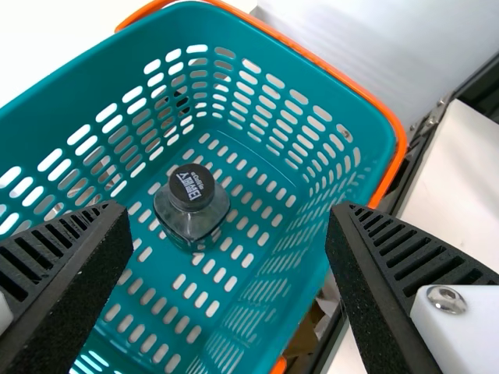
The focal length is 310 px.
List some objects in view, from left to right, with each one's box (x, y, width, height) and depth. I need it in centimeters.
1. teal plastic basket: [0, 2, 398, 372]; 41.3 cm
2. clear bottle: [153, 164, 77, 88]; 25.6 cm

